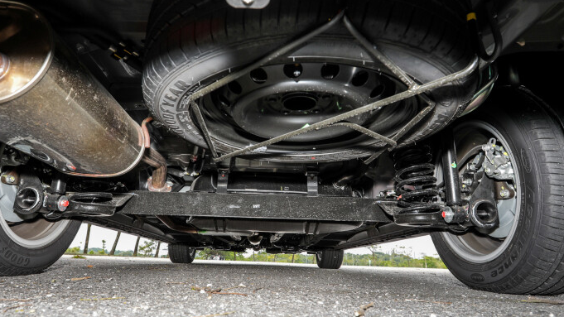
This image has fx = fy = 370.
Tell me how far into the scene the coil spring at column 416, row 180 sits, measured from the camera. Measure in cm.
Around 107.1cm.

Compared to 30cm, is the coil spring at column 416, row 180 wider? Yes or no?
No.

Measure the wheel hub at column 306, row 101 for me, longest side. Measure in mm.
Around 492mm.

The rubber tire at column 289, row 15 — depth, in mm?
Around 635mm.

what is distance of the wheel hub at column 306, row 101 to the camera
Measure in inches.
Around 37.7in.

